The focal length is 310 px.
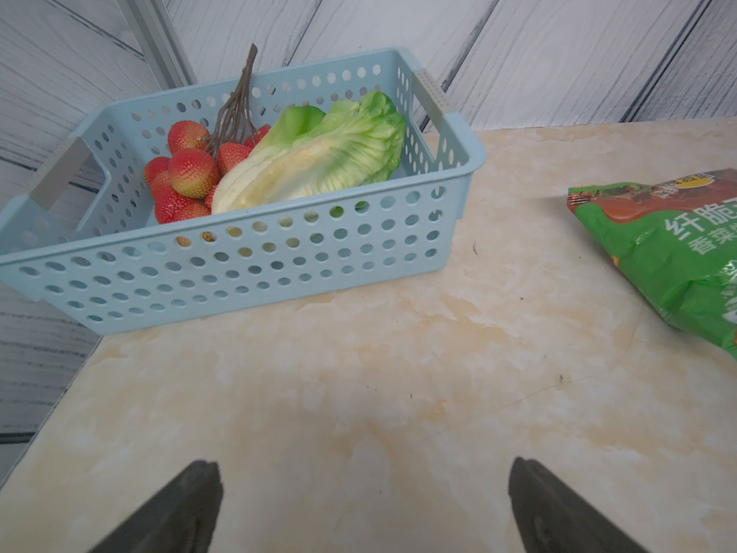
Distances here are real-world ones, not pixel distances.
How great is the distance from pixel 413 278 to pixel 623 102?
0.301 m

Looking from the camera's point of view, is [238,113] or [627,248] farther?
[238,113]

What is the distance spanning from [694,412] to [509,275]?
0.111 metres

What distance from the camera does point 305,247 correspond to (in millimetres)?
186

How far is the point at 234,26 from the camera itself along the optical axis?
0.303 meters

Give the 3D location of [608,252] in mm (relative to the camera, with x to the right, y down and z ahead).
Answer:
(164, -15, 223)

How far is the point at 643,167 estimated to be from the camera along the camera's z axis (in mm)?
296

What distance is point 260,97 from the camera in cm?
27.6

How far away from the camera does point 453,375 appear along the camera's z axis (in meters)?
0.183

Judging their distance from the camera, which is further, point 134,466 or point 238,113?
point 238,113

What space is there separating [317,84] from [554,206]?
22.7 centimetres

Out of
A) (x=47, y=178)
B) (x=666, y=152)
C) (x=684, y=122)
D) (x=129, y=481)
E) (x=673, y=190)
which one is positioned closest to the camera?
(x=129, y=481)

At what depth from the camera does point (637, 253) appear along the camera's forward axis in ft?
0.679

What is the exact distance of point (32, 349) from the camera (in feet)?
0.730

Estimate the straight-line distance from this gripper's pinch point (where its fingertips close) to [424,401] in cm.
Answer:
9.0

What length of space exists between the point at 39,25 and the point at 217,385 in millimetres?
307

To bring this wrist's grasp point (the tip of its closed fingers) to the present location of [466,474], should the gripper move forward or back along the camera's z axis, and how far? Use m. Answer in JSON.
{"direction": "forward", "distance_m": 0.059}

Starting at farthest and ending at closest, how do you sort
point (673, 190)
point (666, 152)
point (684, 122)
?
point (684, 122)
point (666, 152)
point (673, 190)

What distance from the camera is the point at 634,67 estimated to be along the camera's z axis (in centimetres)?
31.8

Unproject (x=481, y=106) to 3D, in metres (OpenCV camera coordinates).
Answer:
(0.118, -0.168, 0.341)

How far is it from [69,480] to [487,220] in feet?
1.045

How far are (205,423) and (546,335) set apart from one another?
21.0 centimetres

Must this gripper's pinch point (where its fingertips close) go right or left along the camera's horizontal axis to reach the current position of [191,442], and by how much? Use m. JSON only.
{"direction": "left", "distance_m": 0.094}

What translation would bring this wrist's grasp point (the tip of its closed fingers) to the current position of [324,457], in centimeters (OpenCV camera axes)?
(-1.8, 3.6, 6.6)

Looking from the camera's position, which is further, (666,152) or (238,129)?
(666,152)

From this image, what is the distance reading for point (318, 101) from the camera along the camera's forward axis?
286 millimetres

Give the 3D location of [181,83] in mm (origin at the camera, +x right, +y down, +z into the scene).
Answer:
(-193, -185, 313)
